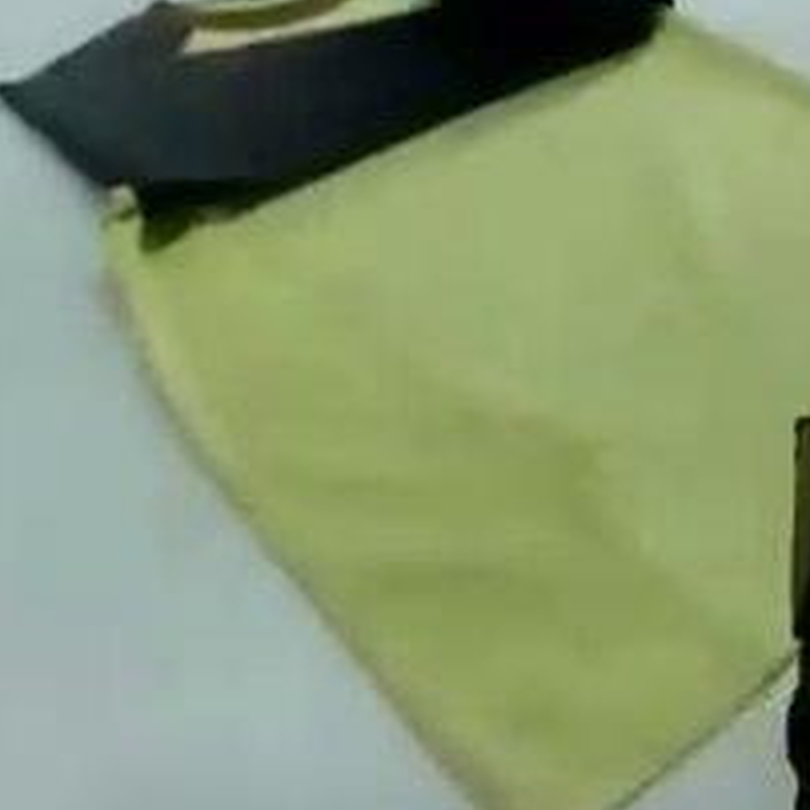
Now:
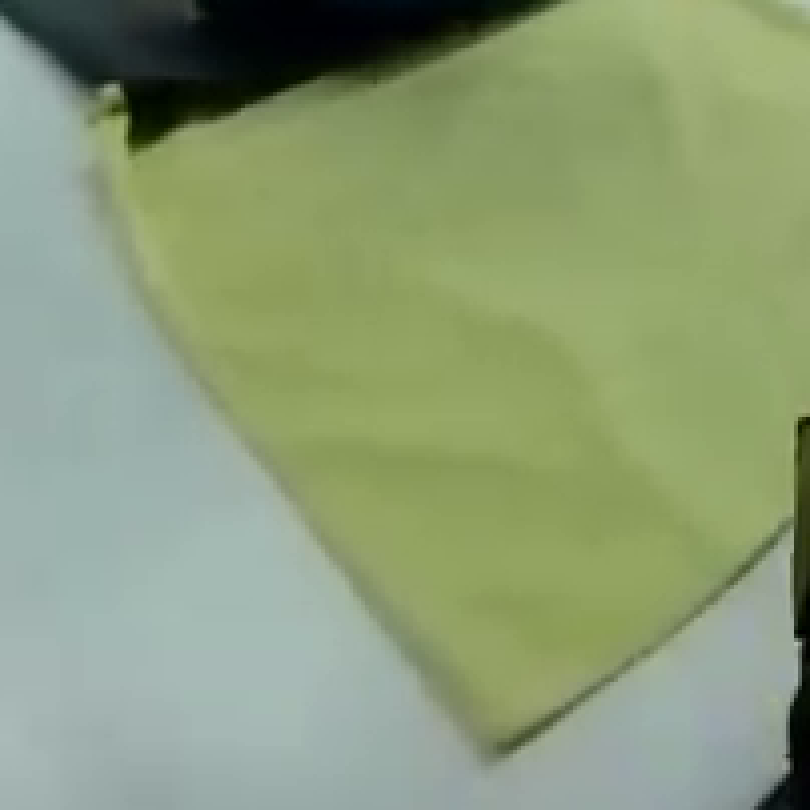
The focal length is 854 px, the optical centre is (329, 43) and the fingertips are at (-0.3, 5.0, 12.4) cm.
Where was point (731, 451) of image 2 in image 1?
[757, 548]
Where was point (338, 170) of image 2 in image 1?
[355, 270]
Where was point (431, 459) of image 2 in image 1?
[460, 570]
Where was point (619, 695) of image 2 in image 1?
[655, 803]
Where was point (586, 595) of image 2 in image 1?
[617, 703]
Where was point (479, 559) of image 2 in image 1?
[511, 672]
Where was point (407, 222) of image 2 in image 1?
[425, 322]
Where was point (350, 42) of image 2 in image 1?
[362, 133]
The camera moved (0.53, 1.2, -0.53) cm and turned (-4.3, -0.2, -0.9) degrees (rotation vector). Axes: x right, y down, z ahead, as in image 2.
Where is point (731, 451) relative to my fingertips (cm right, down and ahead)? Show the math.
Same point in image 1: (757, 548)
Lens distortion: too large to triangulate
Depth by eye ≈ 18.7 cm
Right of the camera ≈ 10.6 cm
Down from the camera ≈ 10.7 cm
From the fingertips = (right, down, depth) - fingertips = (10.6, 10.7, 18.7) - (-0.3, 5.0, 12.4) = (10.9, 5.7, 6.3) cm
Between the fingers? no
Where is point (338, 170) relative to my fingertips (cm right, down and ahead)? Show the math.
Same point in image 1: (355, 270)
Lens distortion: too large to triangulate
Depth by eye ≈ 29.4 cm
Right of the camera = (x - centre x) * depth / focal length = (338 - 329) * 29.4 / 854 = 0.3 cm
Down from the camera = (y - centre y) * depth / focal length = (170 - 43) * 29.4 / 854 = 4.4 cm
From the fingertips = (right, down, depth) - fingertips = (0.3, 4.4, 29.4) - (-0.3, 5.0, 12.4) = (0.6, -0.6, 17.0) cm
Between the fingers? no
